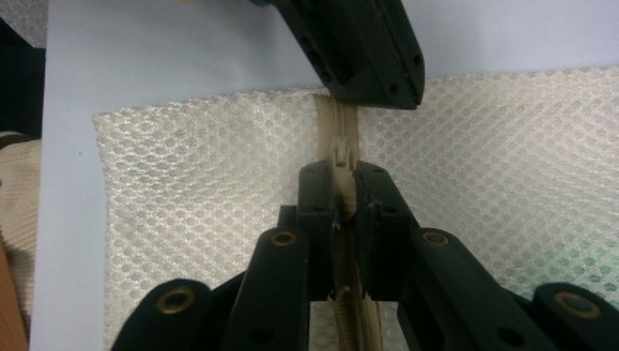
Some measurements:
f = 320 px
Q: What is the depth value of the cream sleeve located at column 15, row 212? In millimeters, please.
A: around 177 mm
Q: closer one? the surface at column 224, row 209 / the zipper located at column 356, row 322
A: the zipper located at column 356, row 322
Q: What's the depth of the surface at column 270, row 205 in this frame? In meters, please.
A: around 0.112 m
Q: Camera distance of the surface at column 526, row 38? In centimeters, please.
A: around 12.6 cm
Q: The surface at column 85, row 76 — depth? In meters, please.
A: around 0.122 m
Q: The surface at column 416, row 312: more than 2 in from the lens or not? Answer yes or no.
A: yes
